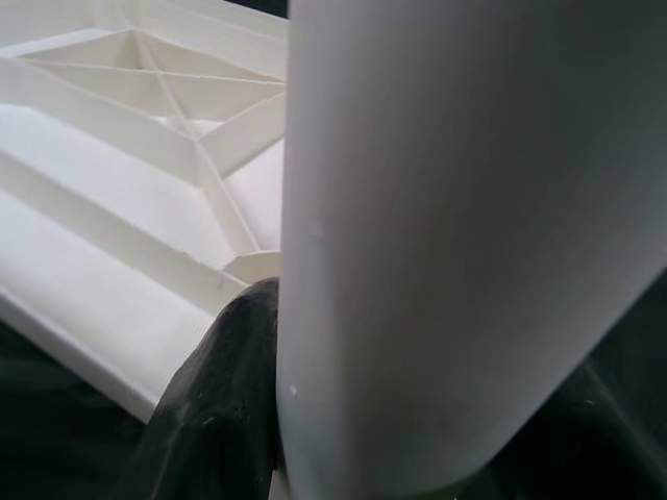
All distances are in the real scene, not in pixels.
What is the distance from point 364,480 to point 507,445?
0.02 metres

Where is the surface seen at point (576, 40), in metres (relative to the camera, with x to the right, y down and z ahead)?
(0.026, -0.022, 0.045)

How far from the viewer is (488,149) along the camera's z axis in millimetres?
52

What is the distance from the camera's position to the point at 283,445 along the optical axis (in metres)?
0.07

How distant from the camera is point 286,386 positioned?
6.4 centimetres

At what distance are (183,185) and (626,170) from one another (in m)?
0.18

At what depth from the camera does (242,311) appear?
0.07 m

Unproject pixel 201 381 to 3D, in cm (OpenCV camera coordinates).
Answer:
(-1.8, 1.9, 5.8)

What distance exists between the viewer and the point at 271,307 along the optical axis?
6.9cm

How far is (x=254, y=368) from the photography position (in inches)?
2.42

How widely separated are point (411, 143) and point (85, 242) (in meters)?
0.14

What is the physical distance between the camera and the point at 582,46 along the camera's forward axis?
4.6 centimetres

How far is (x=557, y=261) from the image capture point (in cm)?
5.7

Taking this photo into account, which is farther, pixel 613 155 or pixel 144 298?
pixel 144 298

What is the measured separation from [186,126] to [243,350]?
0.19 meters

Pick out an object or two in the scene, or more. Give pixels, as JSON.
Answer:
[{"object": "leg", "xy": [448, 240]}]

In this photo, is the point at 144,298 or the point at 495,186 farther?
the point at 144,298
